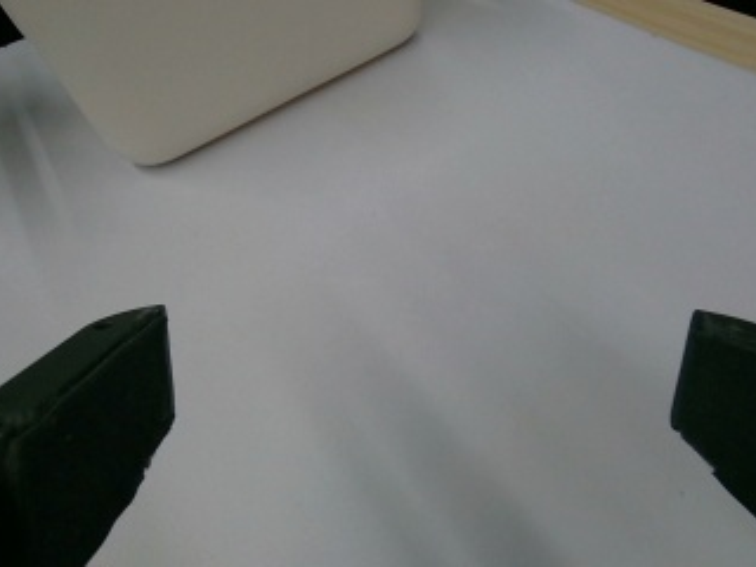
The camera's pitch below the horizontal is 53 deg.
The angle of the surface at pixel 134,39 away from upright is 3 deg.
